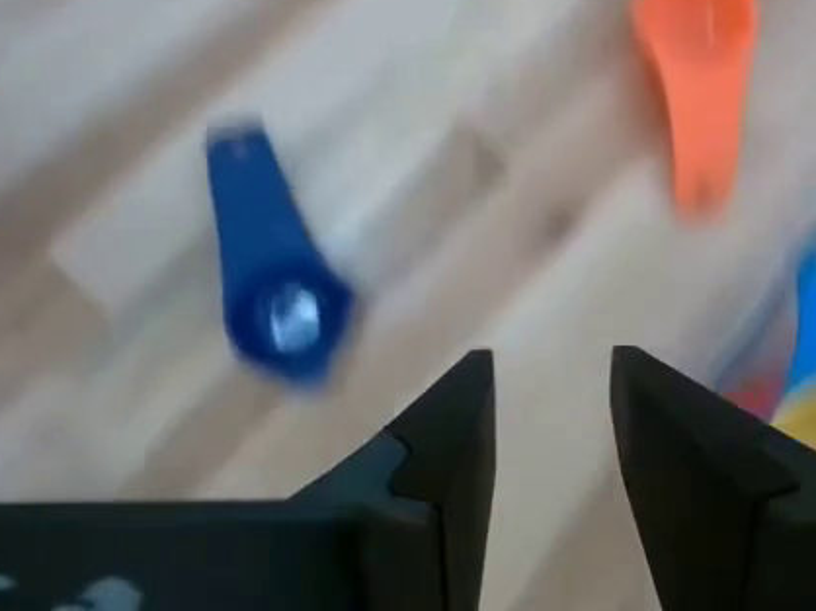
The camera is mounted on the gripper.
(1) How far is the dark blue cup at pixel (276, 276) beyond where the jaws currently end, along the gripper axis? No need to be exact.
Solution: 17 cm
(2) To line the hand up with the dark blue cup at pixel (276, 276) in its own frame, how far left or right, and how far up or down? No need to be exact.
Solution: left by 11 cm, then down by 5 cm
